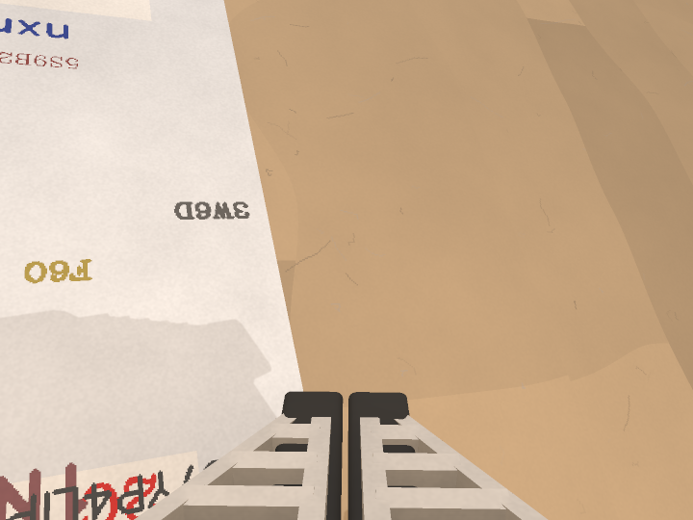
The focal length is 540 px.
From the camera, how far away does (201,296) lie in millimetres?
117

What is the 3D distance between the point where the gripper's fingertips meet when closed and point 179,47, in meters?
0.117

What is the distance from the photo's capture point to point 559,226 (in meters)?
0.166

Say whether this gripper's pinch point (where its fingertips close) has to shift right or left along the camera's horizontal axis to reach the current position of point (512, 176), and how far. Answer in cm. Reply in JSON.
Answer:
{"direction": "right", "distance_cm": 5.3}

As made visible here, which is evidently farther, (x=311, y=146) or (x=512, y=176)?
(x=512, y=176)

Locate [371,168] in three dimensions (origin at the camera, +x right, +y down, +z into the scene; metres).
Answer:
(0.007, -0.026, 0.154)

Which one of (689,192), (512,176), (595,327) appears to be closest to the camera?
(595,327)

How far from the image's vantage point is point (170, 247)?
12.1 centimetres

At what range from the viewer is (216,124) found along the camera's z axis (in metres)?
0.144

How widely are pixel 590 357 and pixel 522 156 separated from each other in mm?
70

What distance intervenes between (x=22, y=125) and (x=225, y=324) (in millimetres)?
67

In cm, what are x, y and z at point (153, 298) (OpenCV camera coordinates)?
(-4.0, 0.8, 11.4)

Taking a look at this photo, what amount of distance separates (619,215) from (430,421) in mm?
106

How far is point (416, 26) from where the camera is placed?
19.9 centimetres

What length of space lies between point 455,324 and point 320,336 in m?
0.036

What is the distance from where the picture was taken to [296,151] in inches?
5.84

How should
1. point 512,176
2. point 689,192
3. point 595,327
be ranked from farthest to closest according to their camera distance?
point 689,192
point 512,176
point 595,327

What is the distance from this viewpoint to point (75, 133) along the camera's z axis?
12.9 cm

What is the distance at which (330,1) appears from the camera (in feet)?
0.625

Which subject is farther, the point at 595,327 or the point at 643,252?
the point at 643,252

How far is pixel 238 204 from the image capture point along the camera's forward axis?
133 mm

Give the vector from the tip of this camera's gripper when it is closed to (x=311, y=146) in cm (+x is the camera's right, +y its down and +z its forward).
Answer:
(-1.0, -5.7, 6.0)

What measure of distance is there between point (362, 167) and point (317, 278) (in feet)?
0.133

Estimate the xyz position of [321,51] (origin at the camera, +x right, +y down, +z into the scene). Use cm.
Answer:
(-0.8, -6.7, 17.4)

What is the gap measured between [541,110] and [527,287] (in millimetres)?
81

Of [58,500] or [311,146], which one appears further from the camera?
[311,146]
